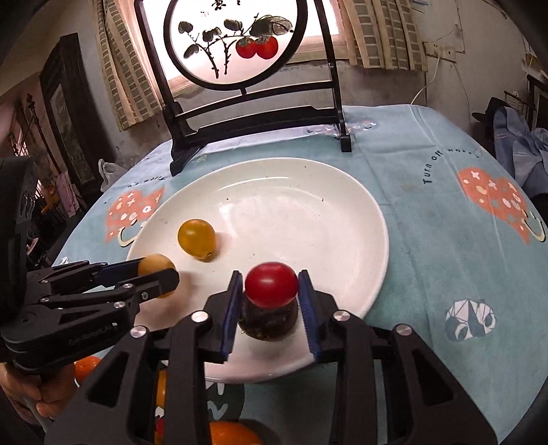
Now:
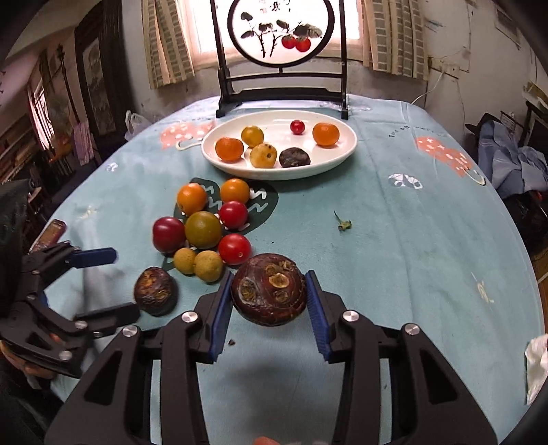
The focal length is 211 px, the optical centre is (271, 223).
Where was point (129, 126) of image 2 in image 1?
[104, 176]
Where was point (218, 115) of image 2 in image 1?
[173, 172]
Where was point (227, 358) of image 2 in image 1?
out of view
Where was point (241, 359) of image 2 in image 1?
out of view
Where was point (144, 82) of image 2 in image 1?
[115, 123]
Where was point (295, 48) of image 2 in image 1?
[256, 55]
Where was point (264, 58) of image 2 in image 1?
[218, 79]
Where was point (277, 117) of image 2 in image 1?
[243, 175]
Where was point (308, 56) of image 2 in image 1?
[278, 63]
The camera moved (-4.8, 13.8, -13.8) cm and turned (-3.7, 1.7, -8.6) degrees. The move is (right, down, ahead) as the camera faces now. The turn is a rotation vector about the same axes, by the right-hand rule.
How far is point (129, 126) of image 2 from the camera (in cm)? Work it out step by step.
In image 1: (104, 176)
Lens distortion: too large to triangulate
Depth by eye ≈ 100.5 cm
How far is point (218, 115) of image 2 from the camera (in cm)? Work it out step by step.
In image 1: (173, 172)
Lens distortion: too large to triangulate
Depth by eye ≈ 52.6 cm
